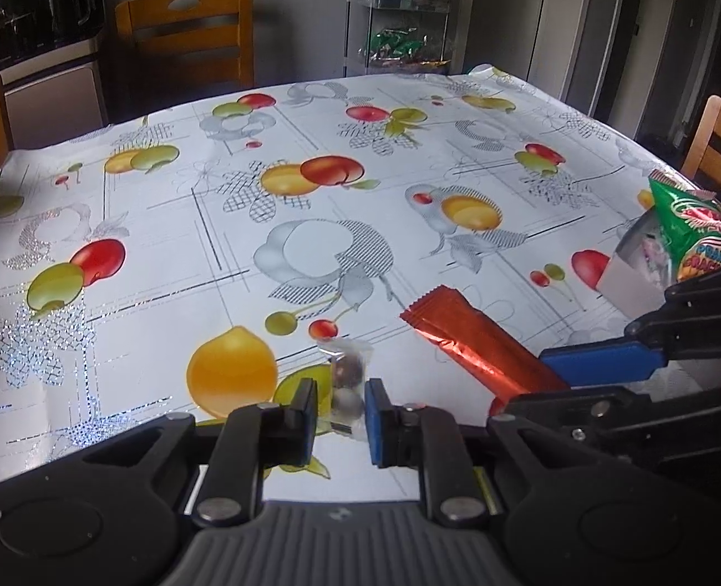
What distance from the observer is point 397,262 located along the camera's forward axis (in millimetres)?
295

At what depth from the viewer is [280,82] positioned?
1312 mm

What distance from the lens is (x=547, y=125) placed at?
0.53m

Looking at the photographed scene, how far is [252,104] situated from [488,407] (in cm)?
47.0

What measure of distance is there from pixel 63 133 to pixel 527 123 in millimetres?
1029

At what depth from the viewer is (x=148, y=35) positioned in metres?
0.96

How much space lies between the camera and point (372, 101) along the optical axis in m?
0.52

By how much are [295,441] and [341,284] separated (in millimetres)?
172

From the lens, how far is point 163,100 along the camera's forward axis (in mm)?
1069

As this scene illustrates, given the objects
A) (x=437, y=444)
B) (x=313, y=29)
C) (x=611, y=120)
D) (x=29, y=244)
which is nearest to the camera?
(x=437, y=444)

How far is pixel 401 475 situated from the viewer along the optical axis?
0.610 ft

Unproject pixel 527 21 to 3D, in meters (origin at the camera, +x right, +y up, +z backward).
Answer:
(1.021, 1.602, -1.912)

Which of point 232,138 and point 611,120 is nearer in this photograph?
point 232,138

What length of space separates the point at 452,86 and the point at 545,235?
0.40 meters

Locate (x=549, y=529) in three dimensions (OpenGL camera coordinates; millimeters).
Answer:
(28, -35, -49)

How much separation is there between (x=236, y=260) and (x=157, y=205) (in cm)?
11.1

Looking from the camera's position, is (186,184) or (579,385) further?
(186,184)

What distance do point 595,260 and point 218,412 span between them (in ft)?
1.04

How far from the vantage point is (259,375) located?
22.0cm

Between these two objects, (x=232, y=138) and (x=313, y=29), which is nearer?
(x=232, y=138)

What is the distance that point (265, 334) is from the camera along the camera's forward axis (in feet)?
0.79

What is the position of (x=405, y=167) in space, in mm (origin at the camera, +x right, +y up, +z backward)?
(45, 123, -392)

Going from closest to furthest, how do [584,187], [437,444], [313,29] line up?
[437,444] < [584,187] < [313,29]
